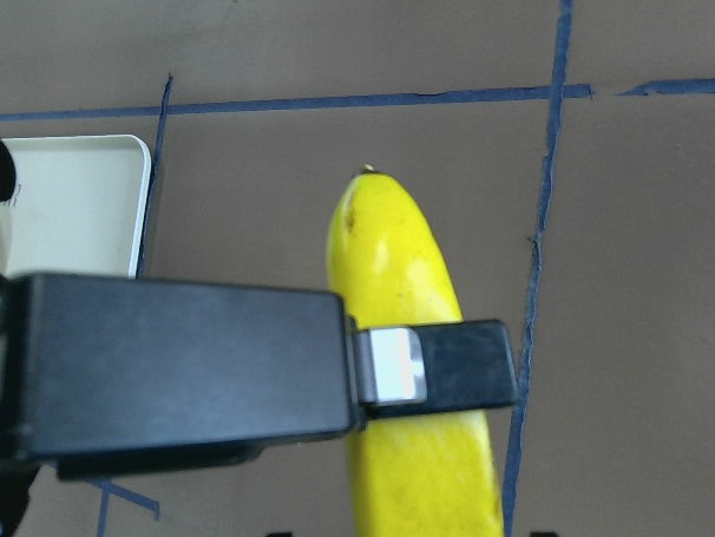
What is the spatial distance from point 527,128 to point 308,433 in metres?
0.353

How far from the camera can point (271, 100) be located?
51.6cm

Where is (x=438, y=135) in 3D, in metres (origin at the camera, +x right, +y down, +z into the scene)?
(0.065, -0.107, 0.436)

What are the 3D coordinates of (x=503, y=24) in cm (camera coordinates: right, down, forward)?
(11.3, -18.9, 42.0)

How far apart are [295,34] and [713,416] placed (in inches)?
17.81

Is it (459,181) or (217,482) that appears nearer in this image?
(459,181)

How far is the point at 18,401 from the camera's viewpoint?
0.276 ft

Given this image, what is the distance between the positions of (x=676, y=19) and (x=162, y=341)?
0.410m

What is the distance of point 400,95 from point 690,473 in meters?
0.343

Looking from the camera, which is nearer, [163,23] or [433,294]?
[433,294]

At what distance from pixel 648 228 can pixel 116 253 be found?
1.670 feet

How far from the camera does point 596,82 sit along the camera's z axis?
15.16 inches

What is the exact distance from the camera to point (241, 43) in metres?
0.540

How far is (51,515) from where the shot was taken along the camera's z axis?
60.1cm

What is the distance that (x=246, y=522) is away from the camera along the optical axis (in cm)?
48.6

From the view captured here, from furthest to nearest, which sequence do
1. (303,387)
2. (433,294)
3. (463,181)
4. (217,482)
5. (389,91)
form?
(217,482), (389,91), (463,181), (433,294), (303,387)

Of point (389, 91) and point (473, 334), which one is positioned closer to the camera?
point (473, 334)

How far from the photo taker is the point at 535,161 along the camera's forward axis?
400mm

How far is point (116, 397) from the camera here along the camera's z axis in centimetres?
9.1

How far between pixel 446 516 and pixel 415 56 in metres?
0.393

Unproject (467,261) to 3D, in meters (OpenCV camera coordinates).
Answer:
(0.084, -0.005, 0.416)

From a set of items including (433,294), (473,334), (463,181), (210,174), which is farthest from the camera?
(210,174)

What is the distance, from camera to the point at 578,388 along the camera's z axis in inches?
14.68
